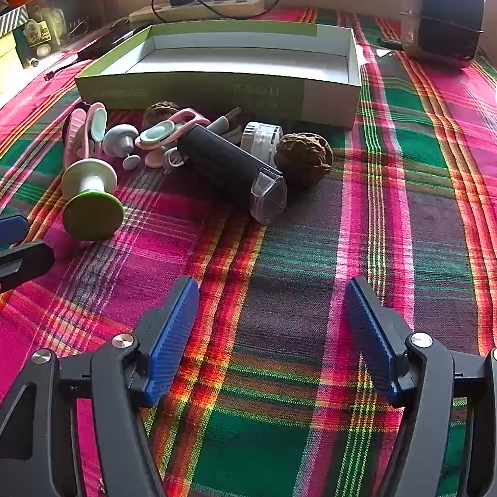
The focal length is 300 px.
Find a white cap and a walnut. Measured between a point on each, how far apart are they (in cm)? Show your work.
White cap: at (264, 138), depth ≈ 15.5 cm
Walnut: at (304, 158), depth ≈ 15.1 cm
Offset across the image ≈ 2.4 cm
Depth offset = 15.5 - 15.1 = 0.4 cm
Distance = √(offset across the image² + depth offset²) = √(2.4² + 0.4²) = 2.4 cm
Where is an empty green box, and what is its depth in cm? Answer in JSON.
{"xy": [218, 92], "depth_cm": 19.9}
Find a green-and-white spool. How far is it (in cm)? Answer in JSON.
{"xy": [91, 198], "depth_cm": 12.2}
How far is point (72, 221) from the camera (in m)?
0.124
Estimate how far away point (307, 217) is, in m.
0.153
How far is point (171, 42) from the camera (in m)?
0.310
